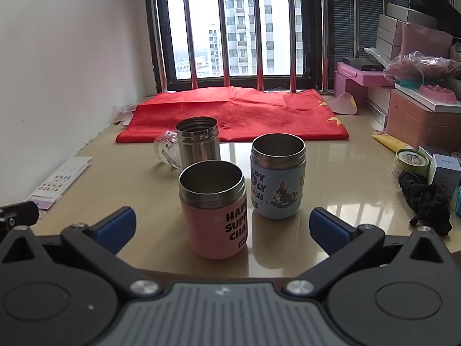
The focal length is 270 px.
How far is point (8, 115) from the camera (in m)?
0.43
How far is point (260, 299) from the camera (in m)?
0.05
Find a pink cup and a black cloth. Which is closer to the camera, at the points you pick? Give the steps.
Pink cup: at (209, 216), depth ≈ 29.6 cm
Black cloth: at (430, 203), depth ≈ 32.8 cm
Compare the depths: 29.6 < 32.8
Closer: pink cup
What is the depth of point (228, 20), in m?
0.97
